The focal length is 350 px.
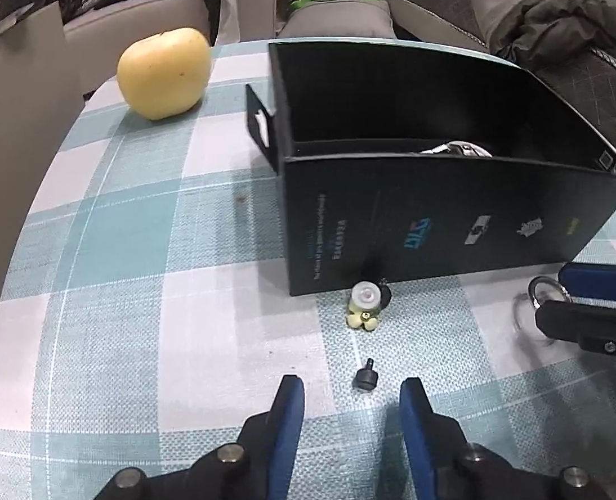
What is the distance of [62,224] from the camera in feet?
0.60

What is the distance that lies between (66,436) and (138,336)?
58mm

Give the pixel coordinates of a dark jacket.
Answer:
(603, 26)

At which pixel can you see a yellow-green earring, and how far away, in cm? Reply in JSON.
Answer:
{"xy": [364, 308], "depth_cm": 13.4}

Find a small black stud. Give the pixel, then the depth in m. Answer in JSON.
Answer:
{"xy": [364, 373], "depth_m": 0.121}

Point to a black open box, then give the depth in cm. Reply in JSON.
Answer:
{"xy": [440, 218], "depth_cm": 12.1}

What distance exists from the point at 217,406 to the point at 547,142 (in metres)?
0.23

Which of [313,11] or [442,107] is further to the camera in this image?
[313,11]

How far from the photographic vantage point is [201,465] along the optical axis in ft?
0.21

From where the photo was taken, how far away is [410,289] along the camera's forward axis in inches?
5.97

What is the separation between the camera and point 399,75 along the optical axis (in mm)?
185

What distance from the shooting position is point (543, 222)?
0.13 metres

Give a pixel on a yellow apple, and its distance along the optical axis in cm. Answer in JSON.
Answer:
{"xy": [163, 71], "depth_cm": 20.4}

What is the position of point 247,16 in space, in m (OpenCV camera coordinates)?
(-0.232, -0.819, 0.993)

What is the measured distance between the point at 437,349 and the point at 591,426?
9.0 centimetres

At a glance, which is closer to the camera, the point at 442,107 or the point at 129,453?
the point at 129,453

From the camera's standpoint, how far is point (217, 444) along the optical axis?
109 millimetres

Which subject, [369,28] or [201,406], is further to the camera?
[369,28]

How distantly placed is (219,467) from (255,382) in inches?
2.37

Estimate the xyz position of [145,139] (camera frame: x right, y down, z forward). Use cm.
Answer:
(-12.3, -8.7, 23.3)

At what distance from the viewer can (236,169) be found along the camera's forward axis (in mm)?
205

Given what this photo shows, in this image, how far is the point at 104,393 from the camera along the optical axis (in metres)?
0.12
